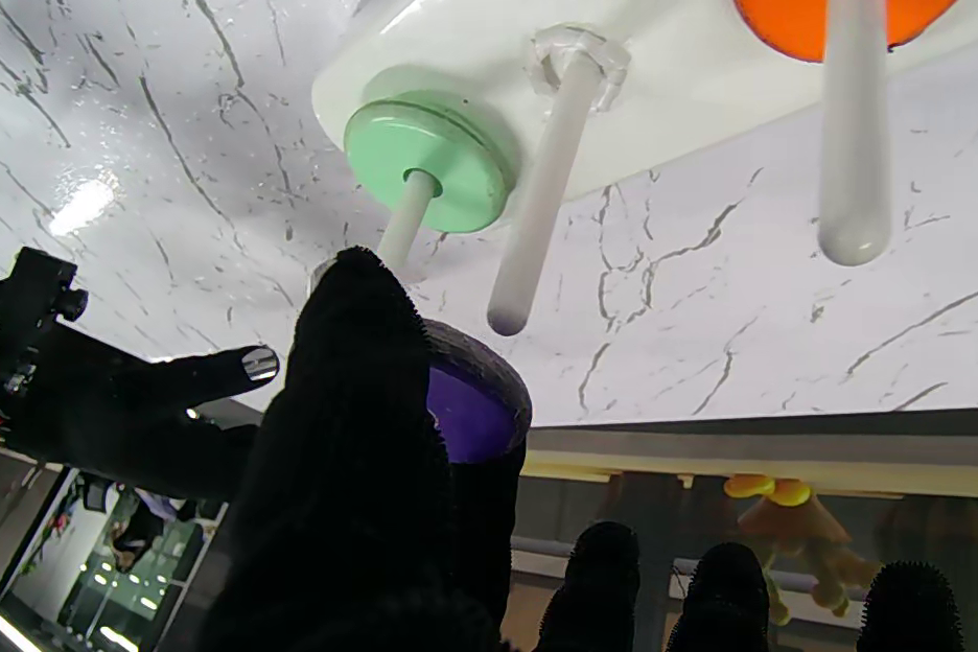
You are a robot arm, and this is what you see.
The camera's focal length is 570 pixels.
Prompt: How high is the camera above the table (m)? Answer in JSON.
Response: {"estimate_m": 0.182}

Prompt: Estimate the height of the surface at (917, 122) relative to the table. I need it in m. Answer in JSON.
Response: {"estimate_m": 0.000}

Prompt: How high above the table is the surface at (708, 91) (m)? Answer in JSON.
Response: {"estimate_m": 0.035}

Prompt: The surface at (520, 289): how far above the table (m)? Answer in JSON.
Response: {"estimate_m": 0.112}

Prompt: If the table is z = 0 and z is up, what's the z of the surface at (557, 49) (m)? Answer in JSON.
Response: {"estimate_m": 0.036}

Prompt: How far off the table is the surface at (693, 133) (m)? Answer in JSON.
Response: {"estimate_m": 0.035}

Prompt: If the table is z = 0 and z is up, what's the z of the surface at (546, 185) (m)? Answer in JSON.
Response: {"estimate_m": 0.081}

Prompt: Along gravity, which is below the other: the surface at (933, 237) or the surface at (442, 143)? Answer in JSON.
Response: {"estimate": "surface at (933, 237)"}

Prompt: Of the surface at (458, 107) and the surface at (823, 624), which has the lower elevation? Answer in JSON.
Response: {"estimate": "surface at (458, 107)"}

